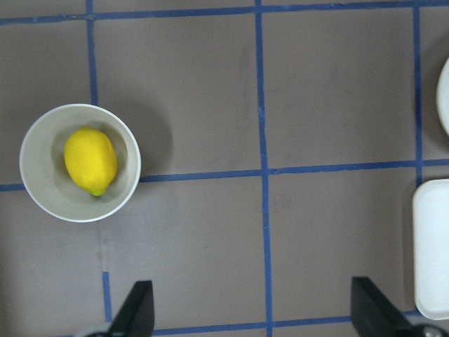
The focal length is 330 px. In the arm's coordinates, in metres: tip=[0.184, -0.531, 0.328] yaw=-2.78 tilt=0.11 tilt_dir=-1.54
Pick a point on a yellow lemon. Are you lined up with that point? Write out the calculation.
Yellow lemon: at (89, 154)
Going straight down, the gripper lands at: (227, 206)
Gap right in the picture ≈ -0.178 m
Gap up in the picture ≈ 0.080 m
Picture right, in the arm's axes = (cos(yaw), sin(yaw)) = (cos(-2.78), sin(-2.78)) = (-0.935, -0.354)
Picture up, in the arm's axes = (-sin(yaw), cos(yaw)) = (0.354, -0.935)
Move = gap right * picture right + gap up * picture up = -0.178 * (-0.935, -0.354) + 0.080 * (0.354, -0.935) = (0.195, -0.012) m
Target = tip + move = (0.184, -0.531) + (0.195, -0.012) = (0.379, -0.543) m
Distance to move = sqrt(0.195^2 + (-0.012)^2) = 0.195 m
Lined up (within 0.02 m)? 0.195 >= 0.02, so no
